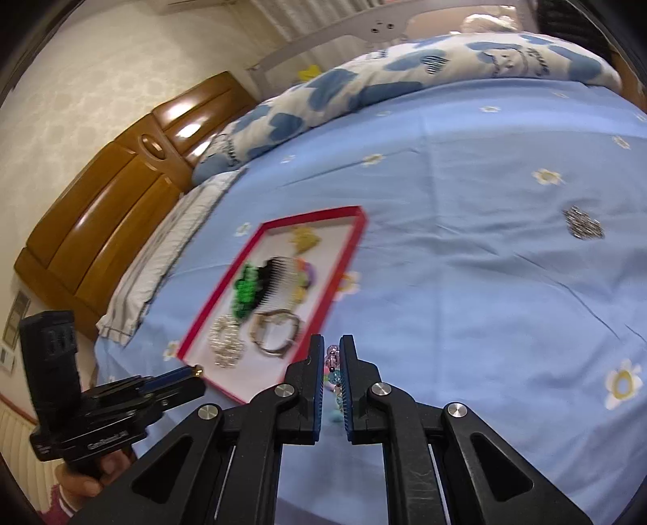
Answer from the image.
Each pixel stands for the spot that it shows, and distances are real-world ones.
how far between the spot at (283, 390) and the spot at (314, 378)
1.3 cm.
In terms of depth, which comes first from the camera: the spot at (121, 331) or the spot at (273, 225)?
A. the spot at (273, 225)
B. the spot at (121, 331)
A
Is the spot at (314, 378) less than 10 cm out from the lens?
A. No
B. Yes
B
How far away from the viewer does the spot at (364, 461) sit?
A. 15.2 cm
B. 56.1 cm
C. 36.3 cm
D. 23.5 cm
A
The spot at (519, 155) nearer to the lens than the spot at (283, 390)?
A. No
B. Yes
A
